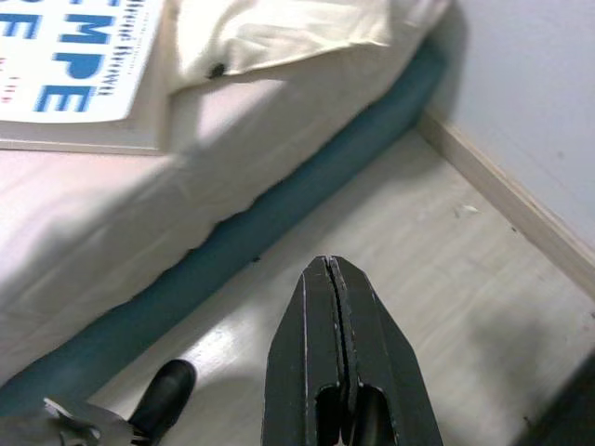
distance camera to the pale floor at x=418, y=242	0.717 m
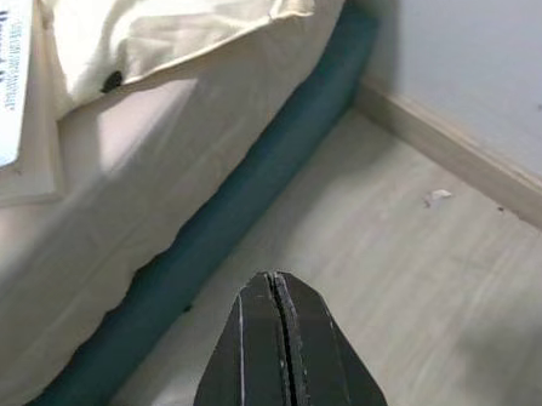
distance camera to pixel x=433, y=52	0.640 m
